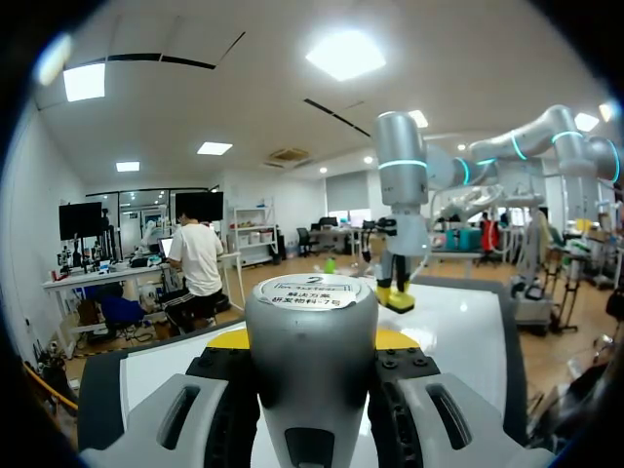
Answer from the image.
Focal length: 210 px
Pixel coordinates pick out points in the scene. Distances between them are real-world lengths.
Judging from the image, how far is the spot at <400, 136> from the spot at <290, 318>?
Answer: 14.9 inches
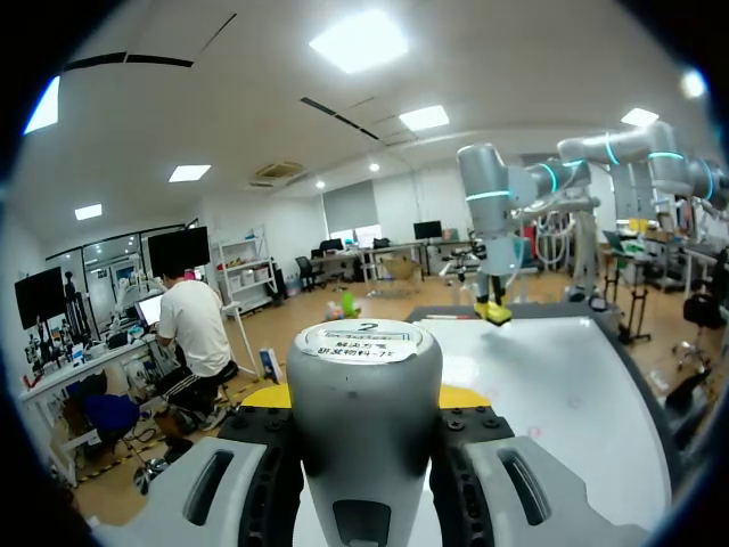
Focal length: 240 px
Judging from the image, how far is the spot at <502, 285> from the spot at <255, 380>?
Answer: 85.3 inches
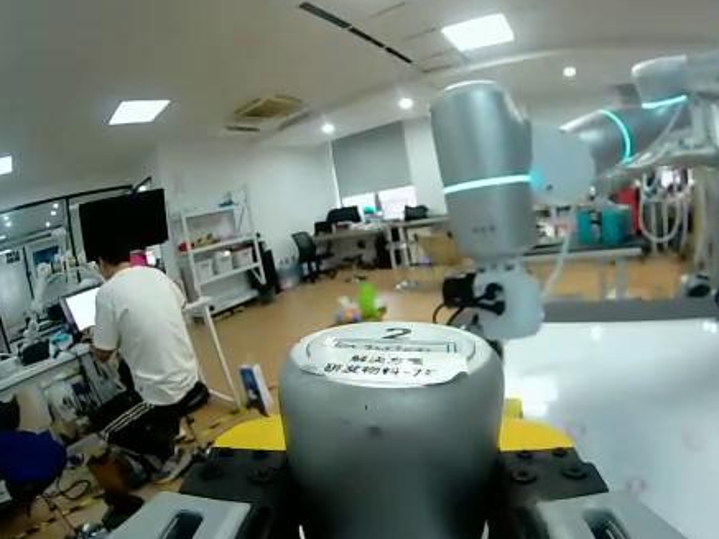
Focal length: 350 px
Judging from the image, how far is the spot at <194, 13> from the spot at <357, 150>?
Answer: 166.1 inches
